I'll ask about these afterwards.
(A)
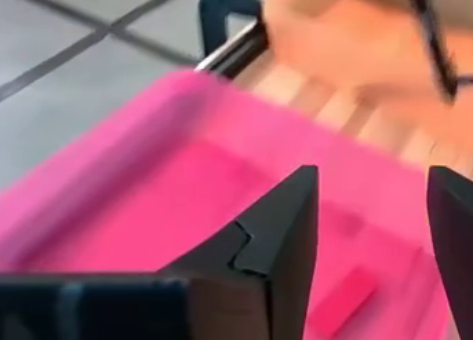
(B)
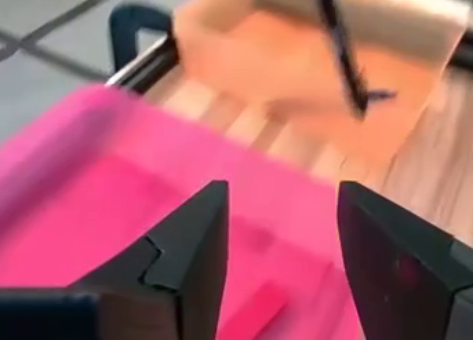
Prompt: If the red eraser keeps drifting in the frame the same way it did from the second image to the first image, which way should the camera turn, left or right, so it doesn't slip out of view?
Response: right

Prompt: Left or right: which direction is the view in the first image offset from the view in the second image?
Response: left

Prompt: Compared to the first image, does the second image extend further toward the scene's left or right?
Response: right

